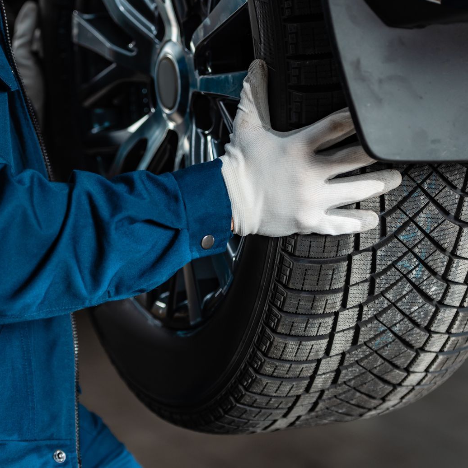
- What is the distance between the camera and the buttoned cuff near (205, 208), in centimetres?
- 120.3 centimetres
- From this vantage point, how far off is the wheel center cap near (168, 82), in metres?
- 1.491 metres
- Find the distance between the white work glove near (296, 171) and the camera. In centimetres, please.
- 118.7 centimetres
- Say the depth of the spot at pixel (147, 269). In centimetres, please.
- 119.3 centimetres
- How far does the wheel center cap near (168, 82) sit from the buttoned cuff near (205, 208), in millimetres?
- 326 millimetres
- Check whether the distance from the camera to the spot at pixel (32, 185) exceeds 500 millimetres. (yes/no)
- yes
